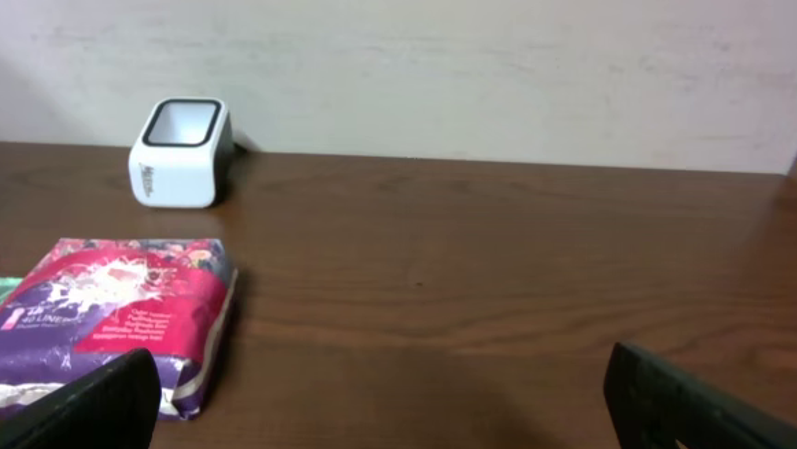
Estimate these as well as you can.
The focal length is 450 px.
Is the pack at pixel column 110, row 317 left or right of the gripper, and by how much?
15.1 centimeters to the left
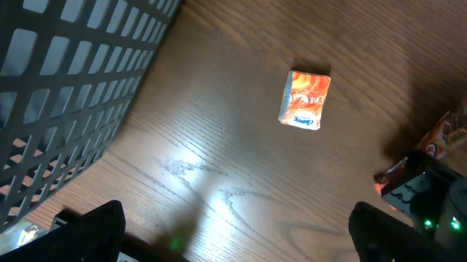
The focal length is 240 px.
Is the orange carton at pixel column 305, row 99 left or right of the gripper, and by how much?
9.3 centimeters to the right
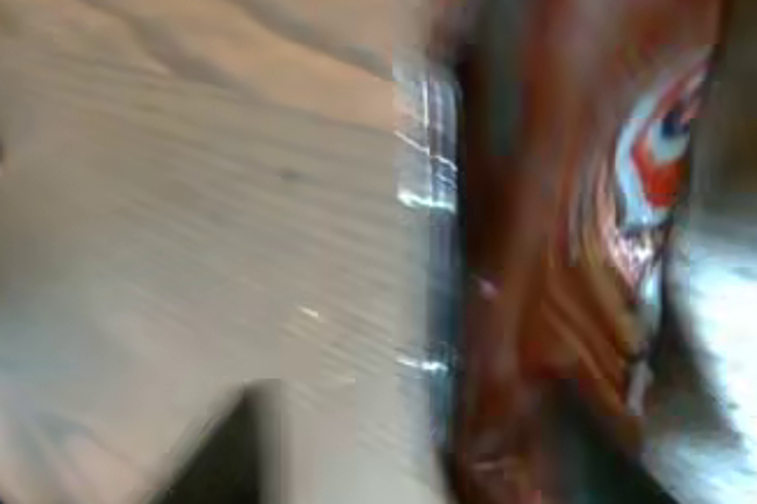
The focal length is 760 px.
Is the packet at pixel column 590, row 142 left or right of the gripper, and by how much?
2.4 centimeters to the right
